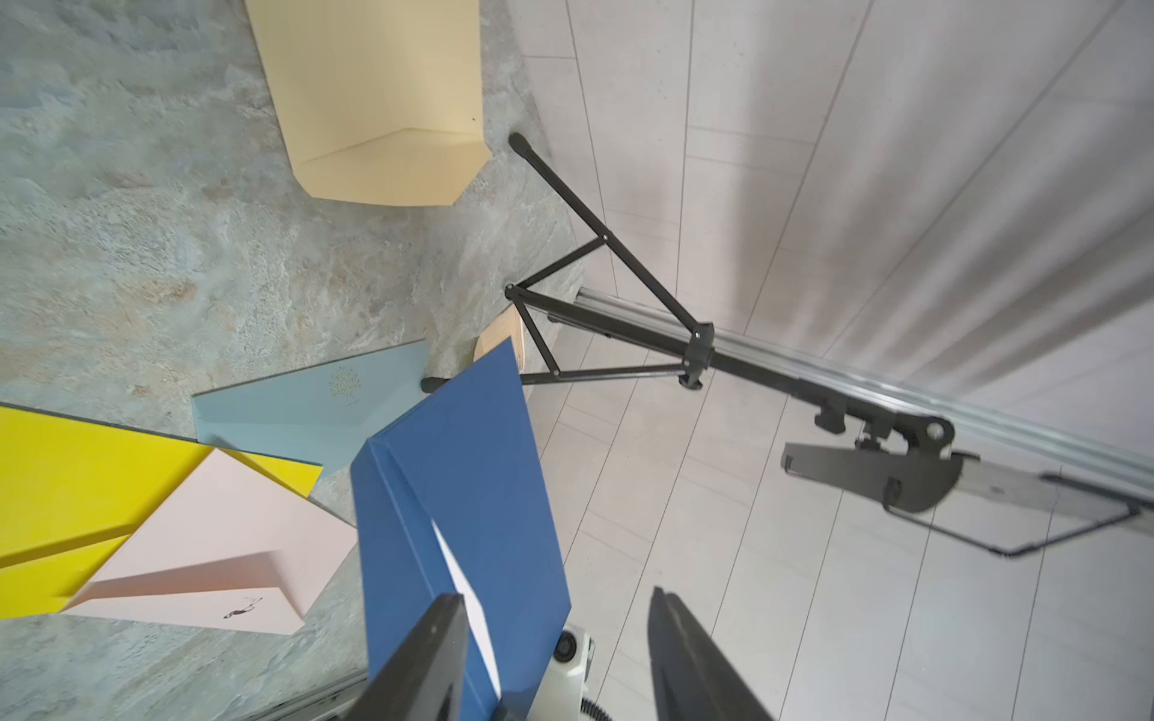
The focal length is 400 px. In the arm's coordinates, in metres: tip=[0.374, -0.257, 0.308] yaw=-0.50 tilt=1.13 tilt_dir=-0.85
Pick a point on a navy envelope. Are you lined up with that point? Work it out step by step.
Navy envelope: pixel (451, 469)
Where the gripper would land if lowered straight down: (5, 290)
Offset right in the picture ≈ 0.042 m
Offset up in the picture ≈ -0.059 m
Picture right, in the arm's axes = (cos(yaw), sin(yaw)) = (cos(-0.50), sin(-0.50)) = (0.878, -0.479)
Picture up, in the arm's axes = (-sin(yaw), cos(yaw)) = (0.479, 0.878)
Move = offset right × picture right + offset up × picture up = 0.042 × (0.878, -0.479) + (-0.059) × (0.479, 0.878) = (0.009, -0.072) m
New position = tip + move = (0.374, -0.257) + (0.009, -0.072) = (0.383, -0.329) m
Distance to move = √(0.009² + (-0.072)²) = 0.073 m
Lined up (within 0.02 m)? 0.073 ≥ 0.02, so no
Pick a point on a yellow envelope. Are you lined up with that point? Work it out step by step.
Yellow envelope: pixel (370, 66)
Where the gripper would land if lowered straight down: (5, 290)
Offset right in the picture ≈ 0.237 m
Offset up in the picture ≈ 0.045 m
Picture right, in the arm's axes = (cos(yaw), sin(yaw)) = (cos(-0.50), sin(-0.50)) = (0.878, -0.479)
Picture up, in the arm's axes = (-sin(yaw), cos(yaw)) = (0.479, 0.878)
Move = offset right × picture right + offset up × picture up = 0.237 × (0.878, -0.479) + 0.045 × (0.479, 0.878) = (0.230, -0.074) m
New position = tip + move = (0.374, -0.257) + (0.230, -0.074) = (0.604, -0.331) m
Distance to move = √(0.230² + (-0.074)²) = 0.242 m
Lined up (within 0.02 m)? 0.242 ≥ 0.02, so no
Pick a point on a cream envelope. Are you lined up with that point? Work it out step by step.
Cream envelope: pixel (230, 559)
Where the gripper would land if lowered straight down: (5, 290)
Offset right in the picture ≈ -0.029 m (measured in the arm's xy plane; from this camera angle, the point appears right of the landing spot)
Offset up in the picture ≈ -0.218 m
Picture right, in the arm's axes = (cos(yaw), sin(yaw)) = (cos(-0.50), sin(-0.50)) = (0.878, -0.479)
Picture up, in the arm's axes = (-sin(yaw), cos(yaw)) = (0.479, 0.878)
Move = offset right × picture right + offset up × picture up = -0.029 × (0.878, -0.479) + (-0.218) × (0.479, 0.878) = (-0.130, -0.178) m
New position = tip + move = (0.374, -0.257) + (-0.130, -0.178) = (0.244, -0.435) m
Distance to move = √((-0.130)² + (-0.178)²) = 0.220 m
Lined up (within 0.02 m)? 0.220 ≥ 0.02, so no
